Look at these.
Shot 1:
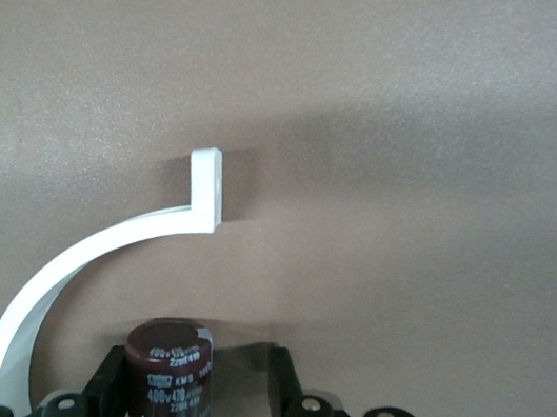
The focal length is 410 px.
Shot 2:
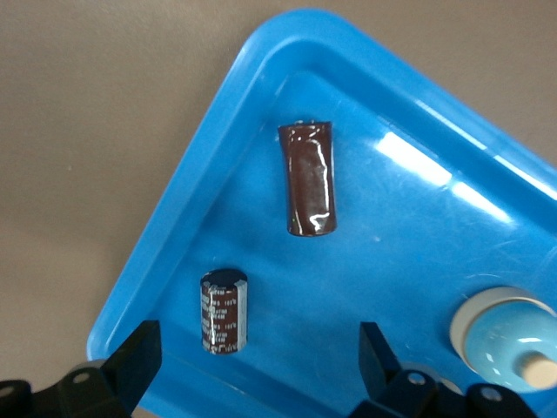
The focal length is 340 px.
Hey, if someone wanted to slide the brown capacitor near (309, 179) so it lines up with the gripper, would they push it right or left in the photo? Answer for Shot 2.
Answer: left
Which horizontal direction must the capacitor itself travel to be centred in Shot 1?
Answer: right
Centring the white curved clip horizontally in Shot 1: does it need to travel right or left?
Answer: right
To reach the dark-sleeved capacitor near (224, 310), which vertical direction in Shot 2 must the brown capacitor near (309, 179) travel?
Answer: down
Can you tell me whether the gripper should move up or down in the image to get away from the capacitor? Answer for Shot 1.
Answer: down
